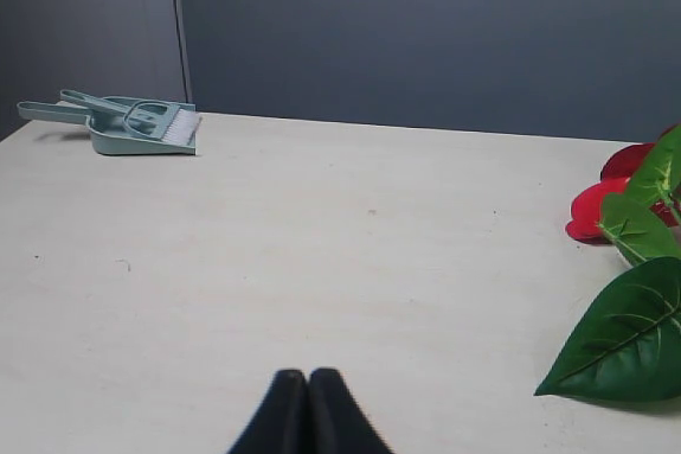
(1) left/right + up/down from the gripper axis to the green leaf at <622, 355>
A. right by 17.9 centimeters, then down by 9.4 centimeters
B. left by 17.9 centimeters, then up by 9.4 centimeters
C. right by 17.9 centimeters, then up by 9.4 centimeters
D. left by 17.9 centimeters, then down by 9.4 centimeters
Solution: A.
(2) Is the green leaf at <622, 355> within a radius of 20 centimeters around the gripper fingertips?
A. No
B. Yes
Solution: A.
